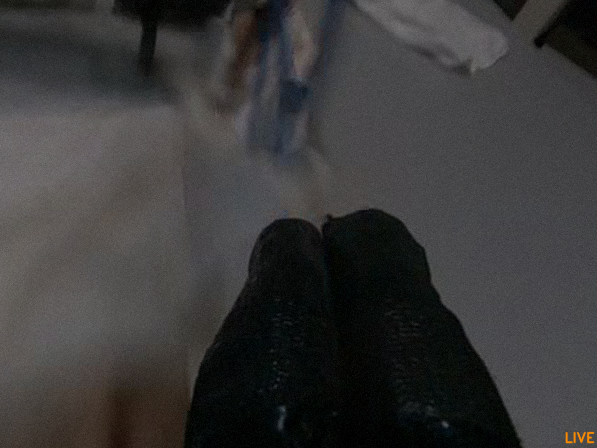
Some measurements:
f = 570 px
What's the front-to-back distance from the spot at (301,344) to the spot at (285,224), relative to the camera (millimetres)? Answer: 25 mm
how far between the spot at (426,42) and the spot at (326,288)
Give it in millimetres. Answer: 632 mm
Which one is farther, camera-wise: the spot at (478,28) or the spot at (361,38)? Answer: the spot at (478,28)
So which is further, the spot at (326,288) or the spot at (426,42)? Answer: the spot at (426,42)
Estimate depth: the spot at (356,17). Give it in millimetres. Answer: 639 mm
